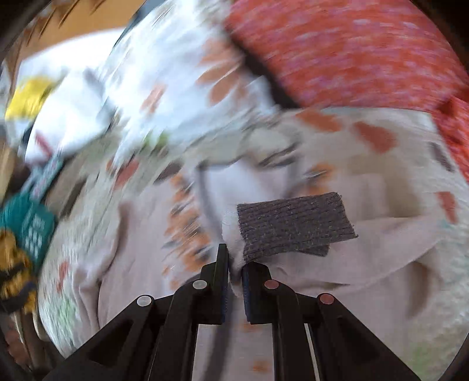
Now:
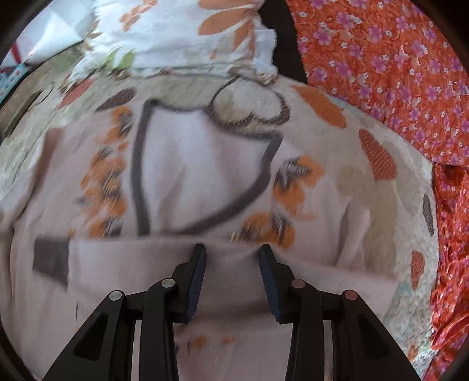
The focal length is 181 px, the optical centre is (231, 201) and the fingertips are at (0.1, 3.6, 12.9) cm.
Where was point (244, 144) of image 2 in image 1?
[274, 173]
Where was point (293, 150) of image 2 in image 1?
[310, 162]
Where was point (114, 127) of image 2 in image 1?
[178, 190]
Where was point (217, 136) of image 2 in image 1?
[254, 174]
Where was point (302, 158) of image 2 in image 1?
[319, 164]
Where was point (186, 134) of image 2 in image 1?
[234, 179]
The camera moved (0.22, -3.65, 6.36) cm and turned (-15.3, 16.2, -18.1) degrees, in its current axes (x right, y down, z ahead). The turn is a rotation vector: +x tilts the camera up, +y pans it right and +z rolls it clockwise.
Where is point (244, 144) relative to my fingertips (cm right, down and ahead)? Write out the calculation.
Match in image 1: (274, 173)
Lens distortion: small
Without the rotation = (274, 173) rotated by (15.3, -16.2, 18.1) degrees = (238, 130)
Parallax in y = 130 − 144 = -14 px
Pixels from centre = 130 − 201 = -71 px
Depth = (focal length × move down − pixels from centre × move ahead) ÷ parallax = (181 × (-3.65) − (-71) × 6.36) ÷ (-14) = (-660.65 − (-451.56)) ÷ (-14) = -209.09 ÷ (-14) = 14.9 cm
Right of the camera ≈ 1.0 cm
Down from the camera ≈ -4.9 cm
From the fingertips = (right, down, depth) − fingertips = (1.0, -4.9, 14.9) − (0.1, 3.6, 12.9) = (0.9, -8.5, 2.0) cm
Between the fingers? no
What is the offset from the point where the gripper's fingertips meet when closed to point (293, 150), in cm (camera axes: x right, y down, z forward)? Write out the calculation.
Match in image 1: (310, 162)
Lens distortion: too large to triangulate
Depth ≈ 16.0 cm
Right of the camera ≈ 5.9 cm
Down from the camera ≈ -4.9 cm
From the fingertips = (right, down, depth) − fingertips = (5.9, -4.9, 16.0) − (0.1, 3.6, 12.9) = (5.8, -8.5, 3.1) cm
Between the fingers? no
